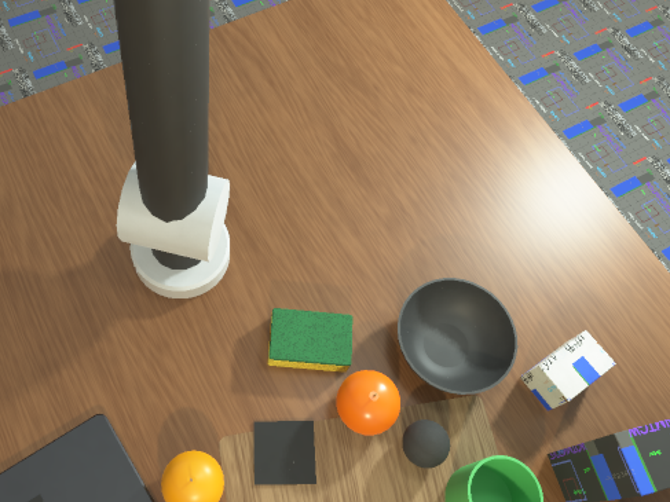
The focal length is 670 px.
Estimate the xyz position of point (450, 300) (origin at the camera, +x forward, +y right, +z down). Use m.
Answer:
(0.854, 0.143, 0.062)

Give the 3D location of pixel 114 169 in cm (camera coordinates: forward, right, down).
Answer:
(88.2, -30.0, -11.1)

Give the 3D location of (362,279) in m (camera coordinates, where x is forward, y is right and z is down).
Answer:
(0.869, 0.034, 0.037)

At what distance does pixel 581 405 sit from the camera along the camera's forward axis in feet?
2.766

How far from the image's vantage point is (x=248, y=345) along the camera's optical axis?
810 millimetres

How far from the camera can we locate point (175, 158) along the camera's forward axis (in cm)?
60.5

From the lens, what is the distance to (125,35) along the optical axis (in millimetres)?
493

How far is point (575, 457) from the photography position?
75.2 centimetres

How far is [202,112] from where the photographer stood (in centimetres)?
58.2

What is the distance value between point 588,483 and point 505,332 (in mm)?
185

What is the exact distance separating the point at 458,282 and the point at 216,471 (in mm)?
364

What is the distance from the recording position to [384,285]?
87.0 centimetres

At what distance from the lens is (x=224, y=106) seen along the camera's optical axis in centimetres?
95.0

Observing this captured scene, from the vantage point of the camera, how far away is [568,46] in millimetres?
1966
